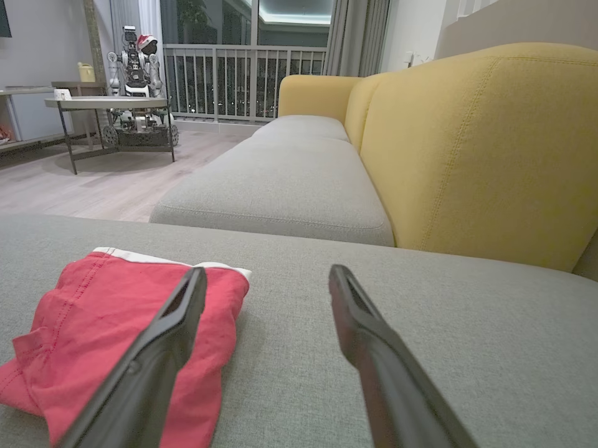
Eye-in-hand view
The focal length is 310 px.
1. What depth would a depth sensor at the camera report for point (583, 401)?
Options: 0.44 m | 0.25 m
0.25 m
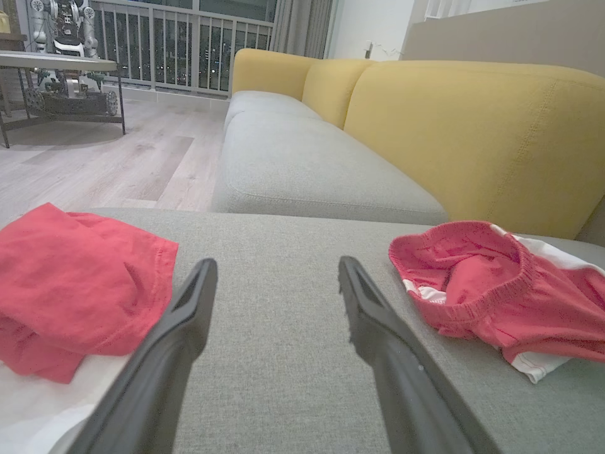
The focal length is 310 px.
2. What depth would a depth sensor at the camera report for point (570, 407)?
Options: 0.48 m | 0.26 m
0.26 m
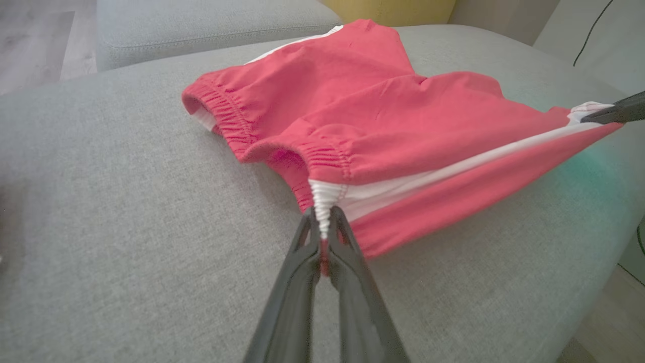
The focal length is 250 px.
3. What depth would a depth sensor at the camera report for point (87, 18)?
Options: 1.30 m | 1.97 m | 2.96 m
1.30 m
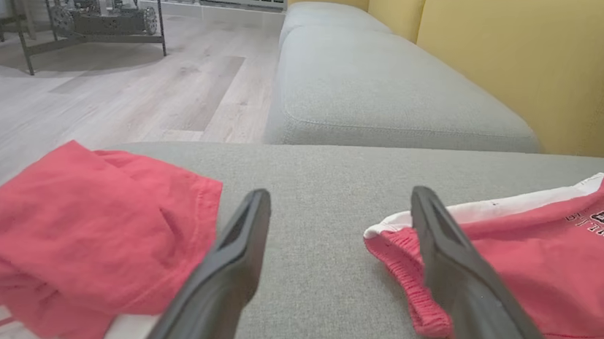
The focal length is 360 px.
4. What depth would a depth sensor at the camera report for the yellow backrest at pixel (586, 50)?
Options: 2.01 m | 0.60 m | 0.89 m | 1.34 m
0.60 m
